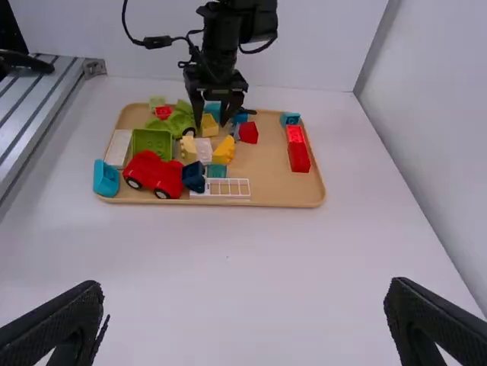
If we only count the gripper's forward direction, how far is the wooden tray at (x=276, y=187) from the fingertips in mm? Reply in plain English.
Answer:
Measured along the approach axis, the fingertips are short of the wooden tray at (x=276, y=187) by 396 mm.
Is the gap between the fingertips and the red car at (x=146, y=171) smaller than 800 mm? (Y/N)
Answer:
Y
Could you work out how far sideways the hand must move to line up with the boxy yellow block at (x=224, y=154) in mm? Reply in plain English.
Answer:
I need to move sideways to line up with the boxy yellow block at (x=224, y=154), and the move is 38 mm left.
What's the left-right separation from the fingertips to the wooden tray at (x=276, y=187) in mm? Reply in plain English.
Answer:
To be in line with the wooden tray at (x=276, y=187), the fingertips should slide 53 mm right.
How far forward of the tool tip is the boxy yellow block at (x=224, y=154), along the tool axis in mm? Reply in plain English.
Answer:
The approach-axis offset between the TCP and the boxy yellow block at (x=224, y=154) is 417 mm.
